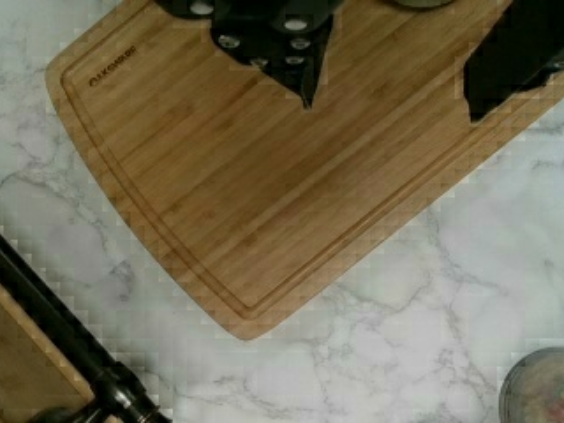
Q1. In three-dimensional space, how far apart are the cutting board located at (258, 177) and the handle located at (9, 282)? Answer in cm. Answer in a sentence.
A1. The straight-line distance between the cutting board located at (258, 177) and the handle located at (9, 282) is 19.4 cm.

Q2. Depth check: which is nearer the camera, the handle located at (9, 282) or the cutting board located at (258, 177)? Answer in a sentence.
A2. Comparing the handle located at (9, 282) with the cutting board located at (258, 177), the nearer to the camera is the handle.

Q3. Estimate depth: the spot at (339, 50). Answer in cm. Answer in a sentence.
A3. The spot at (339, 50) sits 45.0 cm from the camera.

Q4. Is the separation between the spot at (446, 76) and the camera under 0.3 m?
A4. No.

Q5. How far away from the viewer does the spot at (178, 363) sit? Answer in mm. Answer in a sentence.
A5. The camera sees the spot at (178, 363) at a depth of 446 mm.

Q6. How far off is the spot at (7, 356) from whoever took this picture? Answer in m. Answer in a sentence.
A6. The distance from the camera to the spot at (7, 356) is 0.389 m.

